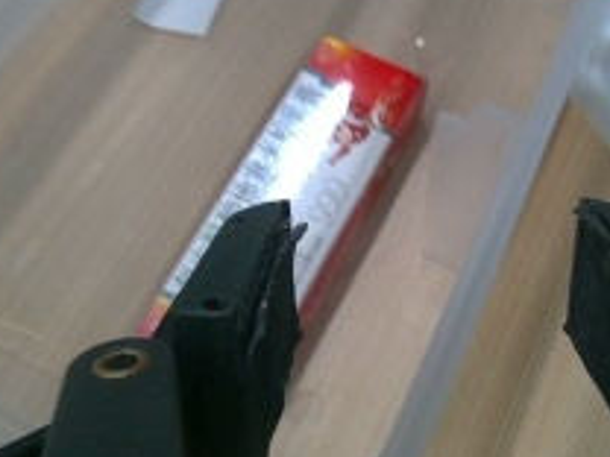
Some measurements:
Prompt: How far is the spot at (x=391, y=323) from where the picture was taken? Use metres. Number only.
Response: 0.215

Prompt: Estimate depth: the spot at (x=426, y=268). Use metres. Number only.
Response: 0.221

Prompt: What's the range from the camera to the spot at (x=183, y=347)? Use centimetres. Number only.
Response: 7.6

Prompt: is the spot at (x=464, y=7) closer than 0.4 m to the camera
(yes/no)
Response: yes

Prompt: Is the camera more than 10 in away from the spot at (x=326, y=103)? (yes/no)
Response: no

